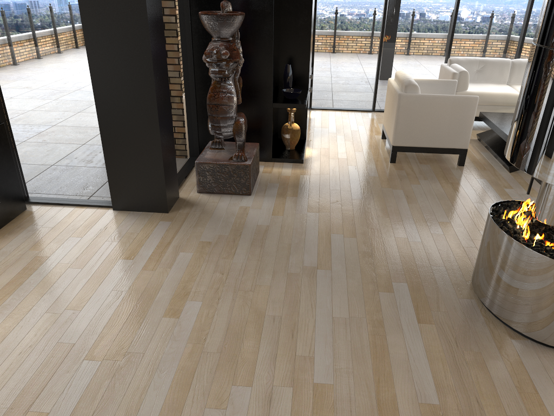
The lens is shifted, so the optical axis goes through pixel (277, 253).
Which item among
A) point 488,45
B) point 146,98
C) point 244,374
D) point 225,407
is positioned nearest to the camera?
point 225,407

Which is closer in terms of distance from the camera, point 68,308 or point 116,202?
point 68,308

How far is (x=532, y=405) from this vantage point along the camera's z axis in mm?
2278

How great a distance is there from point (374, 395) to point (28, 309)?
207 centimetres

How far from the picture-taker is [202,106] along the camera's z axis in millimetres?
5047

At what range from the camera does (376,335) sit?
2718 mm

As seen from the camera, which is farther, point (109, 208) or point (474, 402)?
point (109, 208)

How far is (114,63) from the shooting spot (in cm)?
351

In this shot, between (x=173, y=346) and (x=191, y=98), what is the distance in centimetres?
322

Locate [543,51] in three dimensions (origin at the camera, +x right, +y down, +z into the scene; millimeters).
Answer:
(1291, -978, 2314)

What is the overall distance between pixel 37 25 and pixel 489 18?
5949mm

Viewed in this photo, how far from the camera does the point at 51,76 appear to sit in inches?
146

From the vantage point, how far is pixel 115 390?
7.60ft

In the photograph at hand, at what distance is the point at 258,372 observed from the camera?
2.44 m

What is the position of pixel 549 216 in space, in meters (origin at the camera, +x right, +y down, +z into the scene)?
(1.48, -0.20, 2.58)

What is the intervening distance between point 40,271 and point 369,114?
18.1 ft

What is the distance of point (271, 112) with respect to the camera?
501 centimetres

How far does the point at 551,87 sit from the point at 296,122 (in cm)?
379

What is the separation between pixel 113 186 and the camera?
400cm

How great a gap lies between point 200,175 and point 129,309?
184cm

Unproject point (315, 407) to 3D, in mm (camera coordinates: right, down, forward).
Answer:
(182, 723, 2249)

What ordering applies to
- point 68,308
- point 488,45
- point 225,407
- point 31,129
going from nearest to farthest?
1. point 225,407
2. point 68,308
3. point 31,129
4. point 488,45

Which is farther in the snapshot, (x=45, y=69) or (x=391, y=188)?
(x=391, y=188)
